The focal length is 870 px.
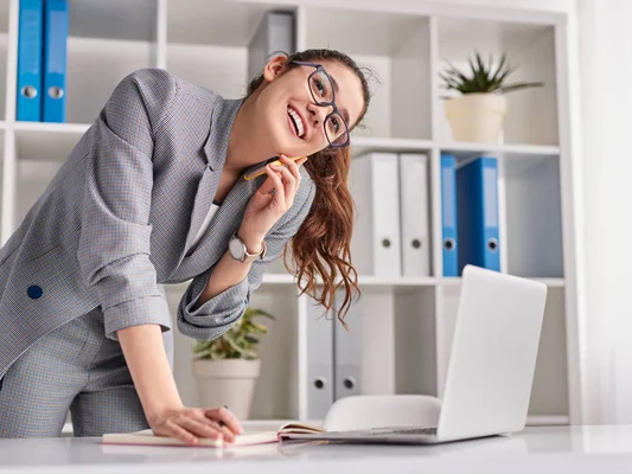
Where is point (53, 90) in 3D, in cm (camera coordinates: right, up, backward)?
(-70, 39, -231)

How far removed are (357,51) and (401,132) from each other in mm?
309

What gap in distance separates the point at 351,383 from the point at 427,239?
46cm

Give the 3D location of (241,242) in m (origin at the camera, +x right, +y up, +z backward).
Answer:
(-0.12, -0.01, -1.39)

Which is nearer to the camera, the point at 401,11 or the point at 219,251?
the point at 219,251

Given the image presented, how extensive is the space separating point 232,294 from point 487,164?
1.34 m

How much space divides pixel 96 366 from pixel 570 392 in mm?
1552

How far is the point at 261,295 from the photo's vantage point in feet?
8.59

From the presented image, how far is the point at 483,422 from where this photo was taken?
2.96 feet

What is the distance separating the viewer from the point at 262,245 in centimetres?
142

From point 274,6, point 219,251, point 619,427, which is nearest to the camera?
point 619,427

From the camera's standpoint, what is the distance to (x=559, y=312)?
2.61 meters

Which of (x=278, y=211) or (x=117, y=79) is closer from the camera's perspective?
(x=278, y=211)

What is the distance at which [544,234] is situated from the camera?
2.65m

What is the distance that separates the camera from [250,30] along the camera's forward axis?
2.59 meters

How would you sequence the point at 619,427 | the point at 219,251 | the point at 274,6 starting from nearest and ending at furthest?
the point at 619,427 < the point at 219,251 < the point at 274,6

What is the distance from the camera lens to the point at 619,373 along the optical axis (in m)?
2.51

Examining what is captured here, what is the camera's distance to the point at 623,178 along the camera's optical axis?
257cm

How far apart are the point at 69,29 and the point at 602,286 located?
1.75 metres

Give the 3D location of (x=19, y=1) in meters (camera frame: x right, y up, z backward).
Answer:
(-0.79, 0.63, -2.31)

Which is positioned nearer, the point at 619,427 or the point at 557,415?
the point at 619,427

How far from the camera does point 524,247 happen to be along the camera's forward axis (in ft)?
8.93

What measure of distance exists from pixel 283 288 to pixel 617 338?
3.22 feet
